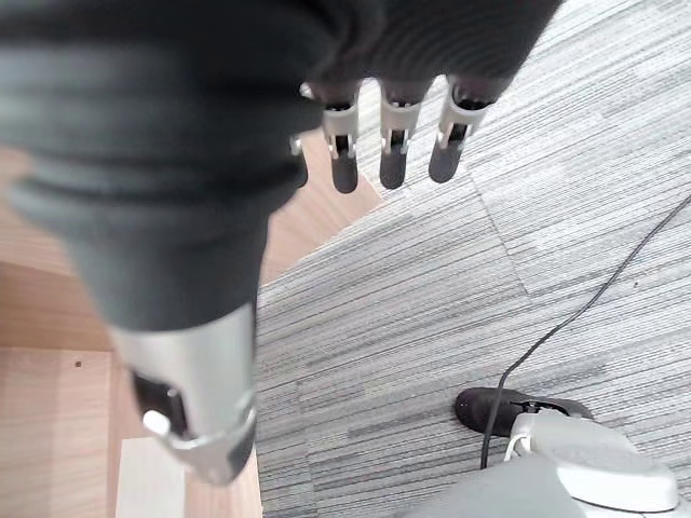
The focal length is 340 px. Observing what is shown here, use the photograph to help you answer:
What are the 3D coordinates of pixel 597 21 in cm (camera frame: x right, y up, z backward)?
(49.3, 46.8, -61.7)

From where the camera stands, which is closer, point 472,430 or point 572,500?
point 572,500

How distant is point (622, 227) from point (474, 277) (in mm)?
217

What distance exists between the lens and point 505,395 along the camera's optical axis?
0.488 m

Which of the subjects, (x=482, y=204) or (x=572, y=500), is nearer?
(x=572, y=500)

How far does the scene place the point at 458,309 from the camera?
0.573 metres

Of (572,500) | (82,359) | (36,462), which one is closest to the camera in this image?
(572,500)

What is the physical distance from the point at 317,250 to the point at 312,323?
0.522ft

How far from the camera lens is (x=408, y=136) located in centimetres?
16.1

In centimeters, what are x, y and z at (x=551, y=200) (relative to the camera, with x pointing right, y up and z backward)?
(36.3, 12.3, -56.0)

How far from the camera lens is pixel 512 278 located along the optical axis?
552mm

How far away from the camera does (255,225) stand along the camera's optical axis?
61mm

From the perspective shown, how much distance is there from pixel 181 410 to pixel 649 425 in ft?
1.925

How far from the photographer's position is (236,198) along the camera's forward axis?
55mm

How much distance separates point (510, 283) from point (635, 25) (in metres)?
0.513

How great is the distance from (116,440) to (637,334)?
0.793 m

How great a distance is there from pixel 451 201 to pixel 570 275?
22.8 centimetres

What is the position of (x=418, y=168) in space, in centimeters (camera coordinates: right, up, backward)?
(18.1, 21.7, -69.4)

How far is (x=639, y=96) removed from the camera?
1.787 ft

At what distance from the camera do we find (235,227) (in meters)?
0.058

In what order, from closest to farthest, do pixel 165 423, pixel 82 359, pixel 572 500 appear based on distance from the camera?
pixel 165 423
pixel 572 500
pixel 82 359

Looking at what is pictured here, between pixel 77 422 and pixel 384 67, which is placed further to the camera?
pixel 77 422

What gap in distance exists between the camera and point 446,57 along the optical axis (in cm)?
7.3
